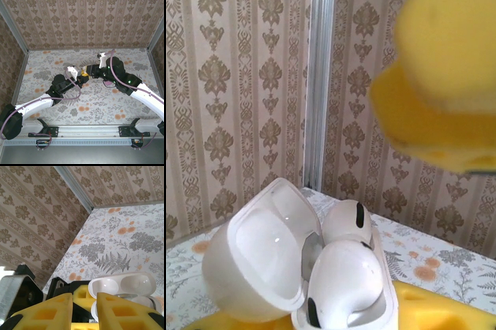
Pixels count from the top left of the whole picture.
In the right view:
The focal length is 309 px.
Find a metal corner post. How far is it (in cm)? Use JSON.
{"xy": [318, 87], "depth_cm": 79.5}
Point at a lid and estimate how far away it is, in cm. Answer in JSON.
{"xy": [257, 261], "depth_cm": 5.5}
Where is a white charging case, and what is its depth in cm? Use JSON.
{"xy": [351, 328], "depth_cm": 5.3}
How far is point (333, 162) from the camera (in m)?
0.867
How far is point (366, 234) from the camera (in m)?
0.081
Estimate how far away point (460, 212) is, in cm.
69.3
